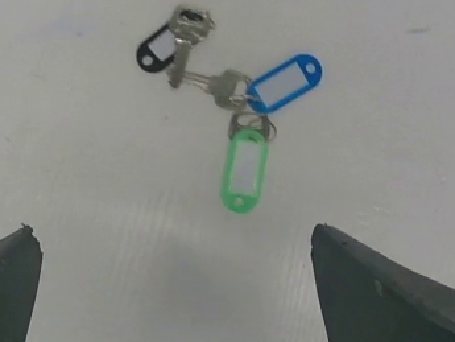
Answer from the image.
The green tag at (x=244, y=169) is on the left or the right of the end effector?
From the hand's current position, the green tag at (x=244, y=169) is to the right.

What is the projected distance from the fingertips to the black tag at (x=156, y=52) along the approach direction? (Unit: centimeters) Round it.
Along the tool axis, the black tag at (x=156, y=52) sits beyond the tool tip by 18cm.

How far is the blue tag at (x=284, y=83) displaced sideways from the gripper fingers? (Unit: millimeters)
Taken left-right from the claw, the blue tag at (x=284, y=83) is located 64mm to the right.

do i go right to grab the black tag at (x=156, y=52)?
no

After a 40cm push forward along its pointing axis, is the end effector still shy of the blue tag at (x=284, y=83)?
no

